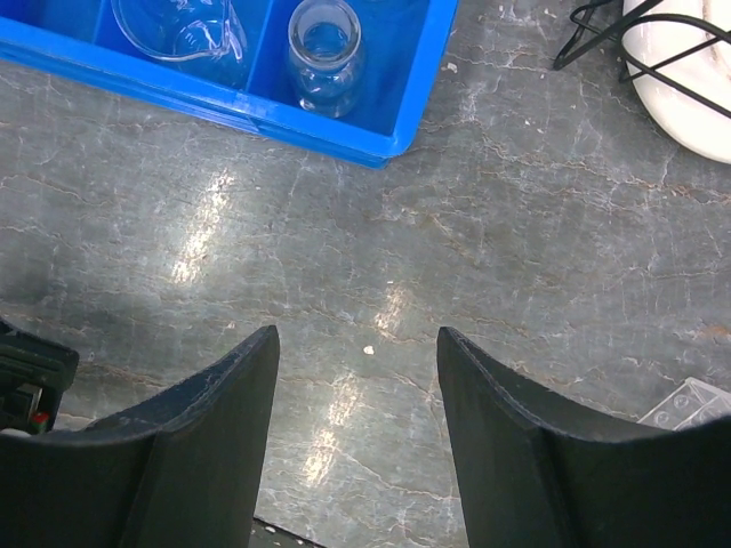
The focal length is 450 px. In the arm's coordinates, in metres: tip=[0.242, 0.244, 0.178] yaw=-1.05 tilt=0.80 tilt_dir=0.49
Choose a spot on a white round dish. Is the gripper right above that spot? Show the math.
White round dish: pixel (693, 125)
Going straight down, the gripper lands at: (352, 290)
Offset right in the image ≈ 0.215 m
Offset up in the image ≈ 0.106 m
Image right, in the arm's axes = (cos(yaw), sin(yaw)) = (cos(-1.05), sin(-1.05)) = (0.498, -0.867)
Image up, in the arm's axes = (-sin(yaw), cos(yaw)) = (0.867, 0.498)
Move = offset right × image right + offset up × image up = 0.215 × (0.498, -0.867) + 0.106 × (0.867, 0.498) = (0.199, -0.134) m
New position = tip + move = (0.242, 0.244) + (0.199, -0.134) = (0.441, 0.110) m
Distance to move = √(0.199² + (-0.134)²) = 0.240 m
Lined up (within 0.02 m)? 0.240 ≥ 0.02, so no
